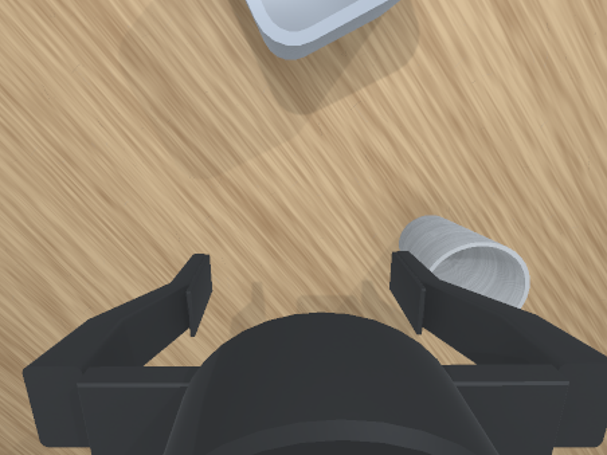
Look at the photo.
camera-to-spot at pixel (71, 257) minus camera-to-spot at pixel (273, 34)?
A: 13.5 cm
B: 55.8 cm
C: 27.5 cm
Answer: A
How far is the spot at pixel (380, 218) from me, looking through this camera?
A: 32.0 cm
B: 15.3 cm
Answer: A
From this vantage point, how far off is the cup seen at (468, 263)?
A: 232.8 cm
B: 30.9 cm
C: 118.7 cm
D: 60.6 cm
Answer: B
Is the spot at pixel (36, 350) less than 80 cm away from where the picture was taken?
A: No
B: Yes
Answer: B
Say whether the spot at pixel (116, 171) is located less than 14 cm from the camera that shot this.
A: No
B: Yes
Answer: A
What's the camera's distance to the spot at pixel (212, 231)?
A: 61.9 cm
B: 31.7 cm
C: 8.3 cm
D: 16.2 cm
Answer: B
